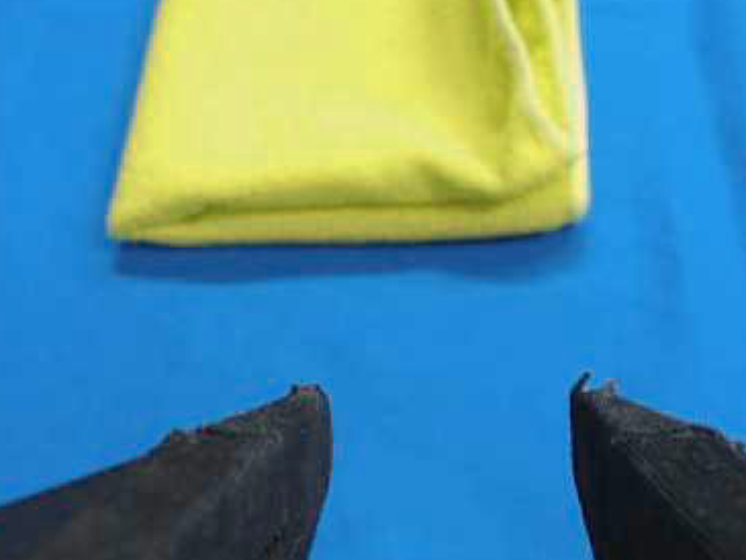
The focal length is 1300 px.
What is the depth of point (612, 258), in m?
0.384
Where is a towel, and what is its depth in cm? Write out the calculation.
Location: (362, 76)
Endpoints: (144, 68), (582, 64)
Apparent size = √((582 − 144)² + (68 − 64)²) = 438 px
Real size ≈ 13.8 cm
Depth = focal length × real size ÷ apparent size = 1300 × 13.8 ÷ 438 = 41.0 cm
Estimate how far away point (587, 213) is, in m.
0.395
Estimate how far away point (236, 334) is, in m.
0.374
